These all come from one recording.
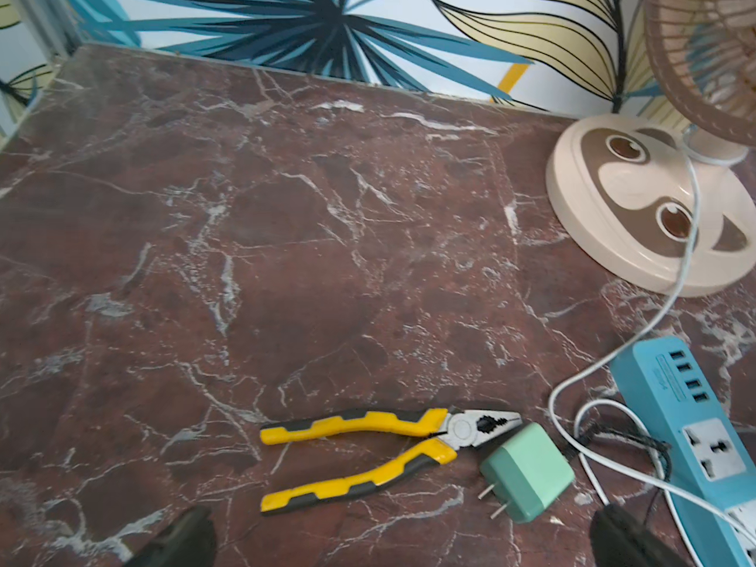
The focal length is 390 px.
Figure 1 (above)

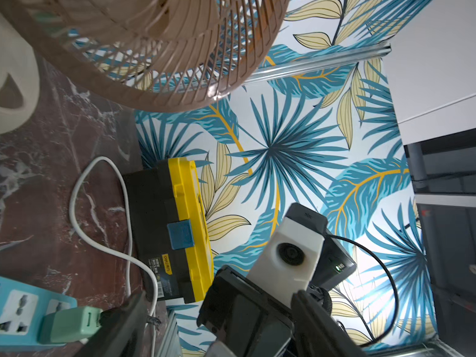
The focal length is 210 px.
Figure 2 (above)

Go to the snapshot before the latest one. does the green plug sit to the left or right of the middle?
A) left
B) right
B
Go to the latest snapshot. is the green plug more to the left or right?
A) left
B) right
A
